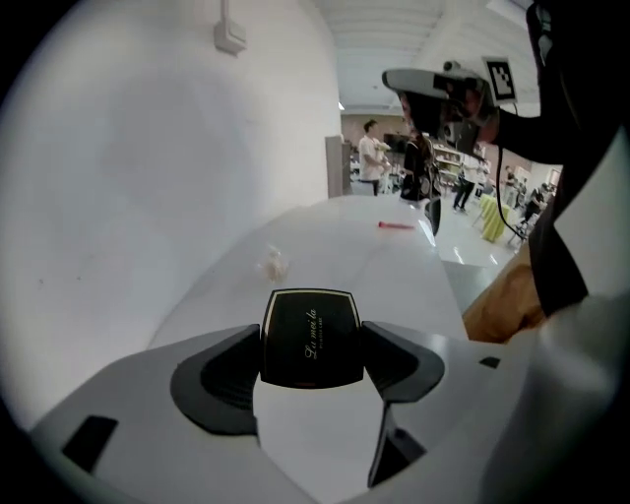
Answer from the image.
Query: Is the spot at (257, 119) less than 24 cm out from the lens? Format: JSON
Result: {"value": false}
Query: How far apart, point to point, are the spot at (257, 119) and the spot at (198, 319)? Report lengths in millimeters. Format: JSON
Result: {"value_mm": 568}
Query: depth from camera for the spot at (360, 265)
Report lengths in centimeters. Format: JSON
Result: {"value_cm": 33.7}
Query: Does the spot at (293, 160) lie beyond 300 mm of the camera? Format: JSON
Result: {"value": true}
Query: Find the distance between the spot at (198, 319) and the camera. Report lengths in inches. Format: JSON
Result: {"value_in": 10.1}
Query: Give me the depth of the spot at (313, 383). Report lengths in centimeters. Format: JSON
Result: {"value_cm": 8.3}
